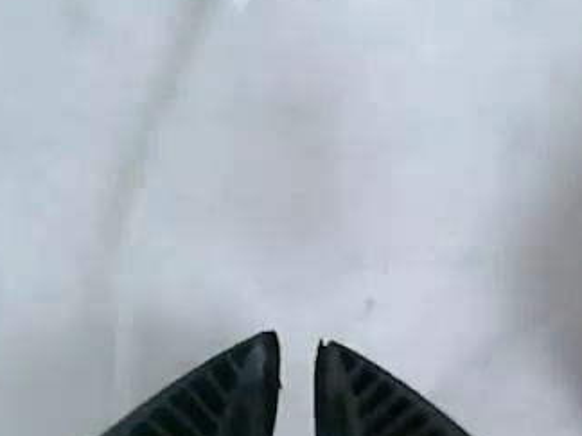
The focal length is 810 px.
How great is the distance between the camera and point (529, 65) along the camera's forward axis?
6.37 inches

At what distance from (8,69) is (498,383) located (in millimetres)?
122

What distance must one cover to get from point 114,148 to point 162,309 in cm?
3.6

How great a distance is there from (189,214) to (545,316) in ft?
0.257

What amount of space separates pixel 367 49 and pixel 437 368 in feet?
0.224

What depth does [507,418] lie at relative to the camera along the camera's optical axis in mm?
170

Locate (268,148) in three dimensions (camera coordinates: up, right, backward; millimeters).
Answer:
(14, -5, -170)

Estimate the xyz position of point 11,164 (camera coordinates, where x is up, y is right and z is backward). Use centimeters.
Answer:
(1.1, -5.9, -17.7)

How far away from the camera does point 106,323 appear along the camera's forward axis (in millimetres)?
178

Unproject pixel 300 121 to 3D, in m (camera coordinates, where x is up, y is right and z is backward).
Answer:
(0.020, 0.002, -0.168)

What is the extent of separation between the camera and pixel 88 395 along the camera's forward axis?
18.0 cm

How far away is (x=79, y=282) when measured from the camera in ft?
0.583

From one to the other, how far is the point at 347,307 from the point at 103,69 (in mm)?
71

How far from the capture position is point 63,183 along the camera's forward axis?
17.6cm

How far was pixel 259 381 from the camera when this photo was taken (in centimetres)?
12.4

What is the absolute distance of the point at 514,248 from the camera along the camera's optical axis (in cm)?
16.6

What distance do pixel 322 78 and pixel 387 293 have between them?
47 mm

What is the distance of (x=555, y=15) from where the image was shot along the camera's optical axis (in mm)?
160
